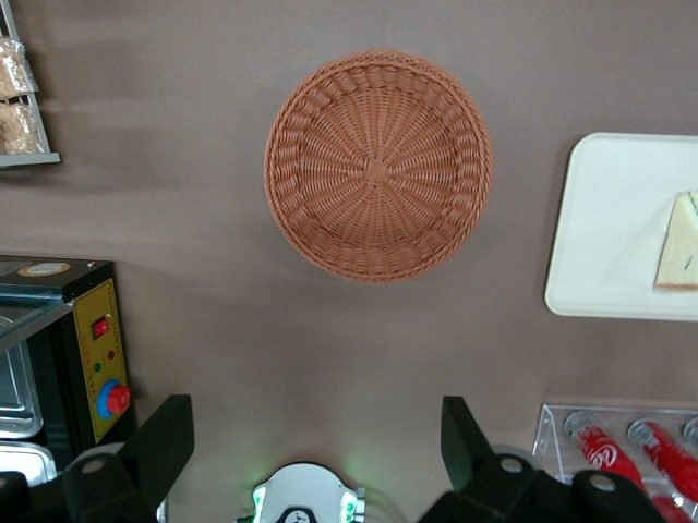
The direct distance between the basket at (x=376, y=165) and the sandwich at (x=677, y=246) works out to 45.6 cm.
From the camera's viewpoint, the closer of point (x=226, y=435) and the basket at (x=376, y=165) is the basket at (x=376, y=165).
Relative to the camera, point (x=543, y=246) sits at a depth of 62.3 cm.
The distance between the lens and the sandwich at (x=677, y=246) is 61.3 cm.
